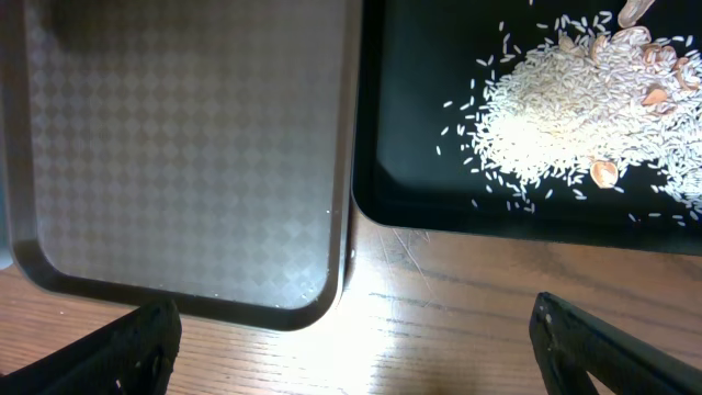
> Say whether the brown tray at (179, 99) is left of the gripper. Return JSON.
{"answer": true}
> Can you see if the black tray at (428, 36) is left of the fingertips? Return JSON.
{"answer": false}
> What forward distance along the approach axis separates the fingertips from the brown tray at (179, 99)? (in cm) Return JSON.
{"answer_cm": 21.2}
